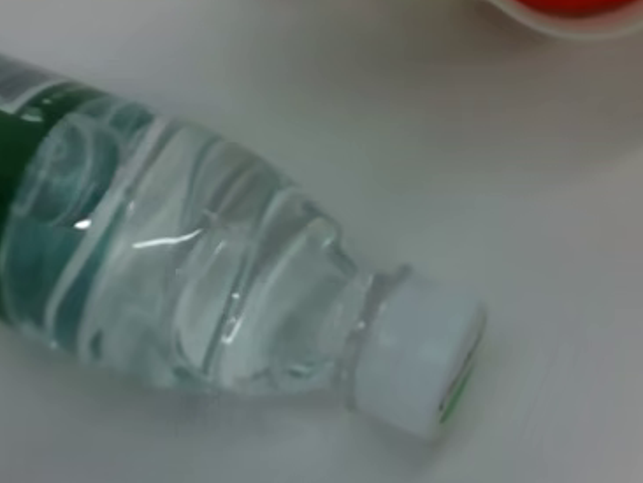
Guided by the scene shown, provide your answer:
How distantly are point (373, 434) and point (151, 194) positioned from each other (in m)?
0.077

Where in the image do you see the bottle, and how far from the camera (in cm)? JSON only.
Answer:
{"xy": [93, 250], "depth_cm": 22.3}

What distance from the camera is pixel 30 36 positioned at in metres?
0.317

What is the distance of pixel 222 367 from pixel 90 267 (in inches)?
1.39

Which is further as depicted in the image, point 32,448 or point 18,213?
point 32,448

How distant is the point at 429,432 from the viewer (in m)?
0.218

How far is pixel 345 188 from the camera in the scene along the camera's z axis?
27.9cm

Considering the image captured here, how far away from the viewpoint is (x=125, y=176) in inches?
8.86

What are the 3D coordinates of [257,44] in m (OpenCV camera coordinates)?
(-0.018, -0.055, 0.304)

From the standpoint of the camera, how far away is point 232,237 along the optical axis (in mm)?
222

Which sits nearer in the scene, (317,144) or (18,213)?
(18,213)

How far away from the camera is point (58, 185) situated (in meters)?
0.224

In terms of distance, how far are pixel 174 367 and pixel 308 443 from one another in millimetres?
40

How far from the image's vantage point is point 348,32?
301 mm

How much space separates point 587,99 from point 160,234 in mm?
122

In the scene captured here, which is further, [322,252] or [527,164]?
[527,164]

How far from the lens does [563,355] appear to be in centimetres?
25.1

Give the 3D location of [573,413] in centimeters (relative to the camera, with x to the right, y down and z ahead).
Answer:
(5.8, 4.0, 24.4)
